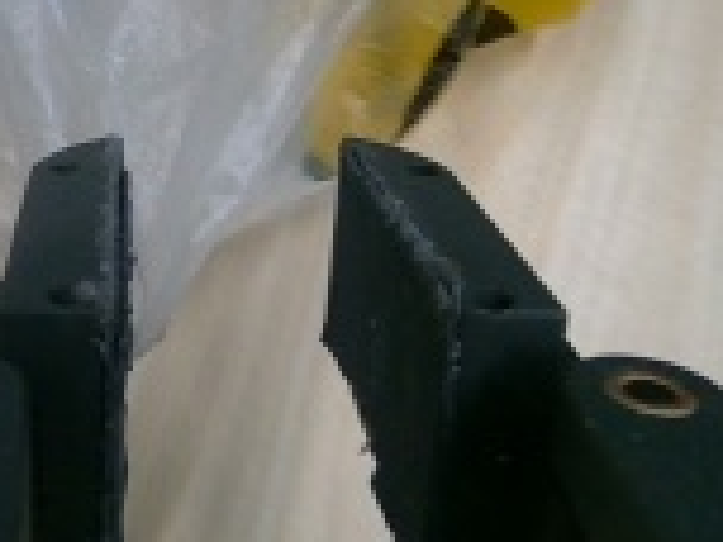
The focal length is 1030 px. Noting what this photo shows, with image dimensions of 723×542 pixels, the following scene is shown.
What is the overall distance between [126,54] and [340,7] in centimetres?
2.9

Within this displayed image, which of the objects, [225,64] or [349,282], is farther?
[225,64]

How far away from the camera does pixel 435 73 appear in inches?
5.37

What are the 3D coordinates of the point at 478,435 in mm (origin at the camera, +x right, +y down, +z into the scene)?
(8, 12, 79)

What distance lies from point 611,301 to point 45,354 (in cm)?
10.7

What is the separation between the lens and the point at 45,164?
91 millimetres

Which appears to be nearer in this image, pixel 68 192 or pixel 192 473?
pixel 68 192

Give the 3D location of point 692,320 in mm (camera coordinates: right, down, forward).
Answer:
(46, 7, 164)

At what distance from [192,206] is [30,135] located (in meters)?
0.023

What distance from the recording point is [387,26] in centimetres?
13.3

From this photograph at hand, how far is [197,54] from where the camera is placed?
0.136 m

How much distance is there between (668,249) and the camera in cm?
16.7

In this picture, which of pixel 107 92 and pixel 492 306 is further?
pixel 107 92

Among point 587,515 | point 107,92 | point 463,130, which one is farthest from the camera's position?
point 463,130

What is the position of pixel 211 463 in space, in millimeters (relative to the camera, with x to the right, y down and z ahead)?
(-20, 25, 135)

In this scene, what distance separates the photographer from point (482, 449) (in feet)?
0.261

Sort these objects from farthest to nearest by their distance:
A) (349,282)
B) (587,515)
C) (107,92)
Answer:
1. (107,92)
2. (349,282)
3. (587,515)

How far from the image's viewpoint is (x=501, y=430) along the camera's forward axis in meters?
0.079

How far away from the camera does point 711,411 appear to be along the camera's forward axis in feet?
0.246

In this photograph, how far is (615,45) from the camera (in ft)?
0.592

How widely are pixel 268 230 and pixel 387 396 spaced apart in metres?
0.056
